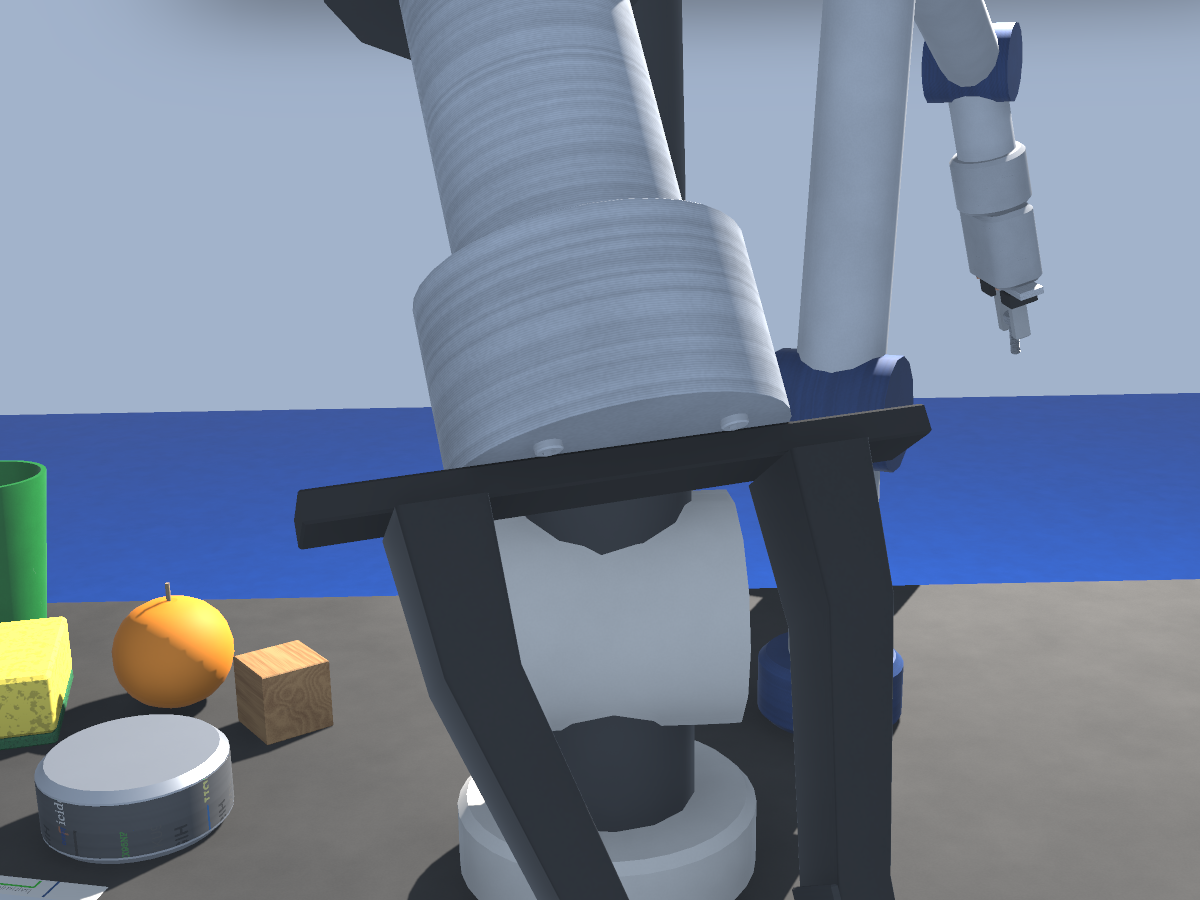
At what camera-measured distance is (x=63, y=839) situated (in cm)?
59.1

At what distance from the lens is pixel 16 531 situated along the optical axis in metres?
0.802

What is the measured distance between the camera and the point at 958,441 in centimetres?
453.1

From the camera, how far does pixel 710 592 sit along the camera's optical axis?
51.7 cm

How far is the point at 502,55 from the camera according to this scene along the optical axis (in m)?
0.244

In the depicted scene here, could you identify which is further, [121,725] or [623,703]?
[121,725]

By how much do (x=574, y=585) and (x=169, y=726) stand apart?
0.248 meters

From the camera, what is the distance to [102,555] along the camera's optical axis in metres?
3.483

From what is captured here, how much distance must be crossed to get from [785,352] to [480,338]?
47.9 cm

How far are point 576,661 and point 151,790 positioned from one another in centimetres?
21.1

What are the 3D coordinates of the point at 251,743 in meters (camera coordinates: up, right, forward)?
(-0.153, -0.181, 0.705)

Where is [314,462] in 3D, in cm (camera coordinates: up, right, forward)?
(-4.0, -92.4, 438.6)

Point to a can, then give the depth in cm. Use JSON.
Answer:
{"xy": [134, 788], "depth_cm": 58.6}

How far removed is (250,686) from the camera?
707mm

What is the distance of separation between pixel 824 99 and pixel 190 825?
17.78 inches

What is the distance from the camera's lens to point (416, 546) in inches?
8.64

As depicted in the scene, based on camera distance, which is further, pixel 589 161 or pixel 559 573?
pixel 559 573

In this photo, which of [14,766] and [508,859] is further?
[14,766]
